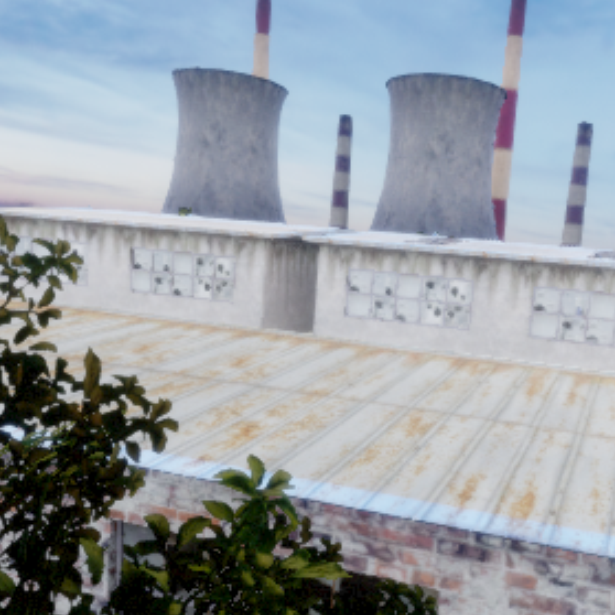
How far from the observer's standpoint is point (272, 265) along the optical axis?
33201 mm

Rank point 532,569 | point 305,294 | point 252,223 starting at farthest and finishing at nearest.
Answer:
point 252,223
point 305,294
point 532,569

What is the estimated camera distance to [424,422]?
340 inches

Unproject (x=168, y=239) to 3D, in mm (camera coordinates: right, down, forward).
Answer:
(-6033, -2906, 34711)

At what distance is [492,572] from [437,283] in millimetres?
40324

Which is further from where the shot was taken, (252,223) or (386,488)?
(252,223)

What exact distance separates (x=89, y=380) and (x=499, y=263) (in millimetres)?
26034

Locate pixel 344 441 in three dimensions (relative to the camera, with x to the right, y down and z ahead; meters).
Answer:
(0.45, 1.55, 7.95)

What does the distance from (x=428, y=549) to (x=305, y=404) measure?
341cm

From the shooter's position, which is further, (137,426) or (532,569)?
(532,569)

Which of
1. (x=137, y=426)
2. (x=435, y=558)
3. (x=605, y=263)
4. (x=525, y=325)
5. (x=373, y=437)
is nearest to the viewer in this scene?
(x=137, y=426)

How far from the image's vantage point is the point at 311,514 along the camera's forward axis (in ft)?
22.2

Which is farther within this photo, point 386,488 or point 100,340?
point 100,340

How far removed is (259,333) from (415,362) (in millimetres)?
3343

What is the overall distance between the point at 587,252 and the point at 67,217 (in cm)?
2439

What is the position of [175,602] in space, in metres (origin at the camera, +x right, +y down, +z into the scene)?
(-0.42, 0.97, 2.32)

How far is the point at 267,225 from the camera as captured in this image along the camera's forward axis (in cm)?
3803

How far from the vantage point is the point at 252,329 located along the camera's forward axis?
551 inches

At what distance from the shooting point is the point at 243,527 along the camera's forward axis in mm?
2396

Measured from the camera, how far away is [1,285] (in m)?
3.91

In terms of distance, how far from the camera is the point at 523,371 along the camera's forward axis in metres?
11.1

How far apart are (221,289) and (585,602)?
47957mm

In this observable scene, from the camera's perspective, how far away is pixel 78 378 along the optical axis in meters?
10.5
